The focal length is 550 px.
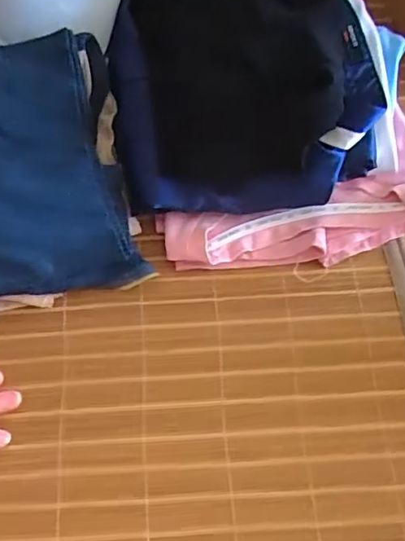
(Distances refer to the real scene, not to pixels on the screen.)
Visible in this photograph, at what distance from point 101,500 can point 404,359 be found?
248 mm

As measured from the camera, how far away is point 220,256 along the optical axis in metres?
0.445

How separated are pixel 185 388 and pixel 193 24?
307 mm

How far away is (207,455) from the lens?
408mm

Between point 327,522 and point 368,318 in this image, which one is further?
point 368,318

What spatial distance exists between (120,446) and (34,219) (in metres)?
0.182

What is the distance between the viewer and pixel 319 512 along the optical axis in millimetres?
392

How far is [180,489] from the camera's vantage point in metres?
0.400

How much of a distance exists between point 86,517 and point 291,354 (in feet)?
0.623

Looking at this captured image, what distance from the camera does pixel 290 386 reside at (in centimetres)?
42.5

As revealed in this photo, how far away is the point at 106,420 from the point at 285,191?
0.747 feet

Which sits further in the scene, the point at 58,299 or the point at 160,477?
the point at 58,299

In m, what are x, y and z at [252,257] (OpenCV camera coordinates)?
(0.042, -0.011, 0.456)

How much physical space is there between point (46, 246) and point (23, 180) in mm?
55

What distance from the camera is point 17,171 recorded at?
0.422 metres

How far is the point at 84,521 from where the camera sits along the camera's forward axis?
0.389 meters

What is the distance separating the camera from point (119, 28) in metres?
0.481

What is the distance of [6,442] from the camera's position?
41.3cm

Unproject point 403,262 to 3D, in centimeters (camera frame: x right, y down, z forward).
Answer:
(16.5, -0.6, 45.0)

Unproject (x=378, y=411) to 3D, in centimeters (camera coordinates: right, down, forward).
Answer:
(13.1, 10.5, 41.5)

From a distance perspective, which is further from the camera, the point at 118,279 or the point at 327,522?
the point at 118,279
